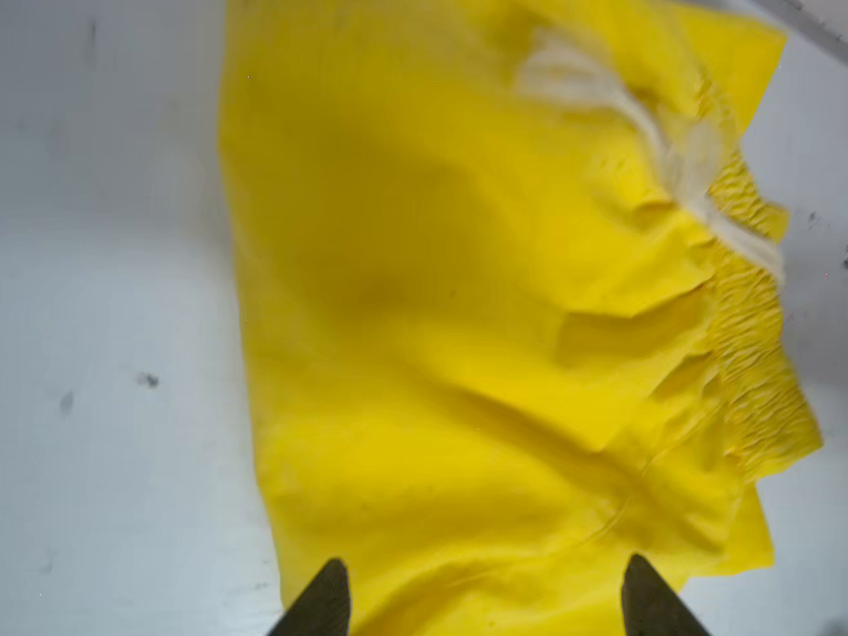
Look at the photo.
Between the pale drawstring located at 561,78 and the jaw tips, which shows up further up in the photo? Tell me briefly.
The pale drawstring located at 561,78 is further up in the photo.
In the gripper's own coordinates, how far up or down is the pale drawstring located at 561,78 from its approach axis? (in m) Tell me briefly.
Looks like 0.092 metres up.
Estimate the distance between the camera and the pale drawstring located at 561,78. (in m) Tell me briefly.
0.161 metres or so.
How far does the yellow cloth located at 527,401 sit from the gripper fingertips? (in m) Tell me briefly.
approx 0.075 metres
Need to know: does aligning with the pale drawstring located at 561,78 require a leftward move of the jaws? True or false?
false
